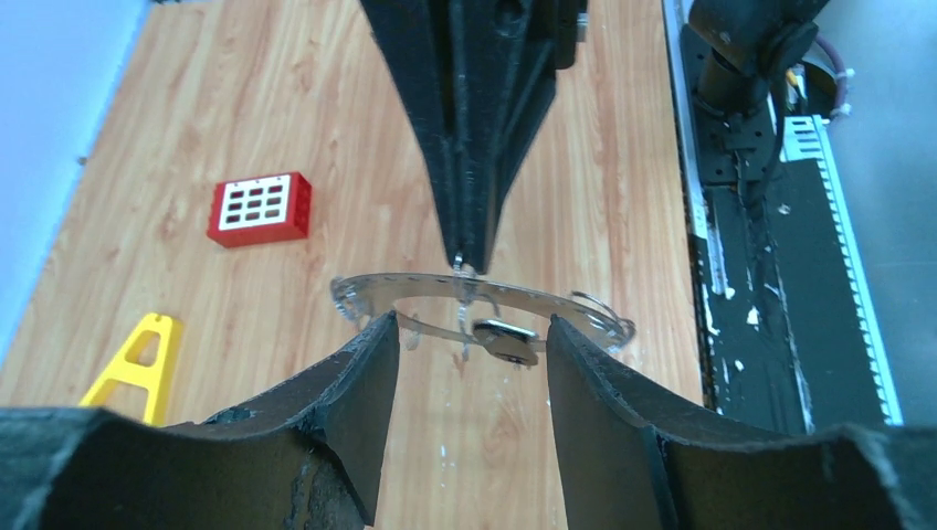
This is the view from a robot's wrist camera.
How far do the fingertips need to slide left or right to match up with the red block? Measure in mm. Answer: 219 mm left
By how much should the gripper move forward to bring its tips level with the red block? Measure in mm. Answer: ~275 mm
